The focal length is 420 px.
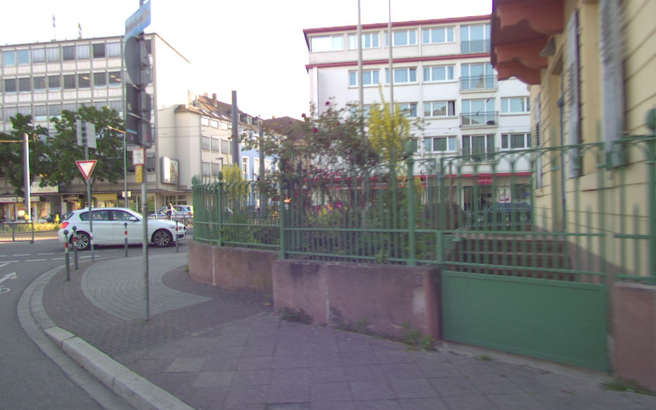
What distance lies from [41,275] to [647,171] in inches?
418

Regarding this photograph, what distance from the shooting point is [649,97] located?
3413 mm

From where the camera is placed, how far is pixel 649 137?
315 centimetres

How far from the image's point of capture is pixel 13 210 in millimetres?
45471

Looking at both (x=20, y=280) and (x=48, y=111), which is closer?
(x=20, y=280)

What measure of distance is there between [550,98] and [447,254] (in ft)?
16.3

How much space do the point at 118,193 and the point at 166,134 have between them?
8336 mm

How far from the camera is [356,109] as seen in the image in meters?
5.17

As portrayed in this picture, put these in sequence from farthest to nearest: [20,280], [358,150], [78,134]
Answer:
1. [78,134]
2. [20,280]
3. [358,150]

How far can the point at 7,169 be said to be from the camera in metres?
38.7

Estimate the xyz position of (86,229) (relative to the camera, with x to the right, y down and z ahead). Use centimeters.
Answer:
(-830, 81, 1379)

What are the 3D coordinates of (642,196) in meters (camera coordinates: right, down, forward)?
(2.40, -0.07, 3.37)

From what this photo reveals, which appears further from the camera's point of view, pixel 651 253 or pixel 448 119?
pixel 448 119

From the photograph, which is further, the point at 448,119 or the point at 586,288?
the point at 448,119

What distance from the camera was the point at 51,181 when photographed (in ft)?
122

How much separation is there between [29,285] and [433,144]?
26.2 feet

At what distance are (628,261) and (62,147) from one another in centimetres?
4413

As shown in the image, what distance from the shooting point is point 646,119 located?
3505 millimetres

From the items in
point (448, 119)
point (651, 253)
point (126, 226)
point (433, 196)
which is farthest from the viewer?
point (448, 119)

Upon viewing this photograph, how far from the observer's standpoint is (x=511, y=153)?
361 centimetres

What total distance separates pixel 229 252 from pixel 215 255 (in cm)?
38

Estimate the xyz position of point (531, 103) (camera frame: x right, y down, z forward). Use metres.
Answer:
(5.44, -2.66, 11.67)

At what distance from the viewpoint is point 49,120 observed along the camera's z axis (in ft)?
146
